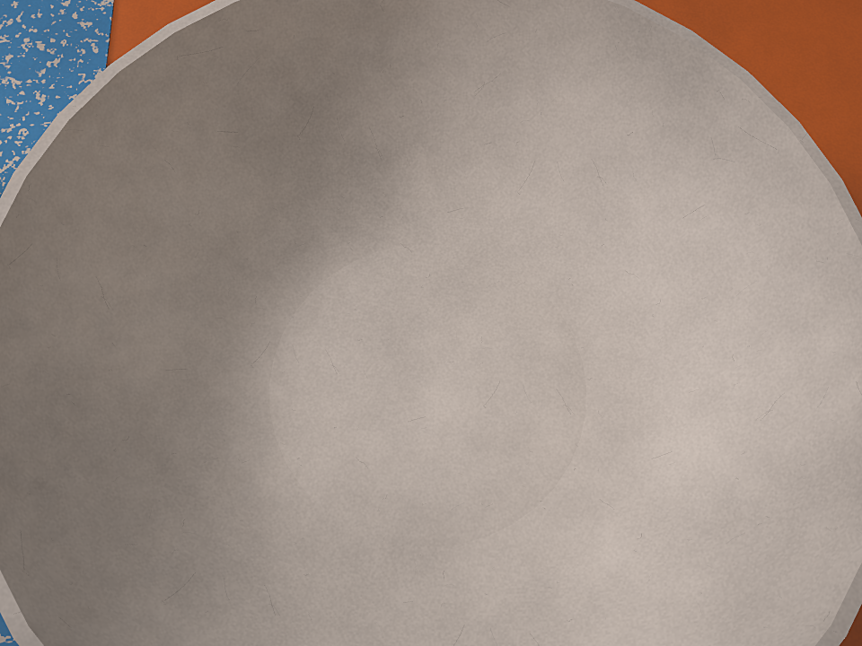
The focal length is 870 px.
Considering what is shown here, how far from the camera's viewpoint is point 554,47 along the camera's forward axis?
21.8 centimetres

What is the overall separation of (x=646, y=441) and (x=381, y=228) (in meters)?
0.088

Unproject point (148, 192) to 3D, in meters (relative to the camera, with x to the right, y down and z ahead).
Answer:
(-0.068, -0.032, 0.210)

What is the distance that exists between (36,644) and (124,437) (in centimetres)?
5.4

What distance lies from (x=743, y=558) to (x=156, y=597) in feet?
0.396

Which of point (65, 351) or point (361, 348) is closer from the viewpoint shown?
point (65, 351)

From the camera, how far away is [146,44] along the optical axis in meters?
0.199

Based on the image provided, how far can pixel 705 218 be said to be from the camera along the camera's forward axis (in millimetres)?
213

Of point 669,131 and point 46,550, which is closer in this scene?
point 46,550

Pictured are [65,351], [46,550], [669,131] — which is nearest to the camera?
[46,550]

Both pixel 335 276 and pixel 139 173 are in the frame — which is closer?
pixel 139 173

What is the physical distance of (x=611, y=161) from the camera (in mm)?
224

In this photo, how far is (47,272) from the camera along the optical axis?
19.1 centimetres

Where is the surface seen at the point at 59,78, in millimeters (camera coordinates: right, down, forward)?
(-108, -71, 254)

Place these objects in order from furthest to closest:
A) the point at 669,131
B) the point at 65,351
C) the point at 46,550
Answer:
the point at 669,131 > the point at 65,351 > the point at 46,550

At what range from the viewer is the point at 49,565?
165mm

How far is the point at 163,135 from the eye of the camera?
0.209 m

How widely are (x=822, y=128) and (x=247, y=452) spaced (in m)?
0.186

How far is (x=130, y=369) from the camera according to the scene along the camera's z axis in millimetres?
203

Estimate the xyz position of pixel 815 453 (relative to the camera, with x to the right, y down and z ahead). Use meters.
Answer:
(0.080, 0.027, 0.182)

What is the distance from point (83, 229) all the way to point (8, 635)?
93mm

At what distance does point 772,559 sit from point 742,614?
1.3 centimetres

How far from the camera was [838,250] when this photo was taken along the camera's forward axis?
18.8 centimetres
